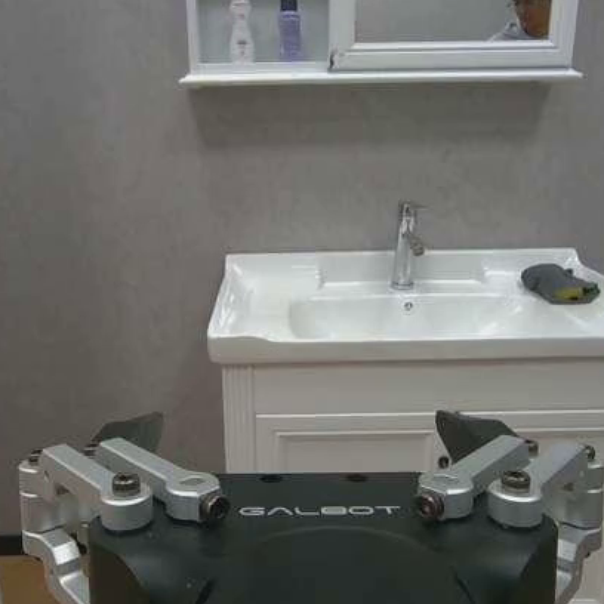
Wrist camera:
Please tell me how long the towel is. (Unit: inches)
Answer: roughly 6.0 inches
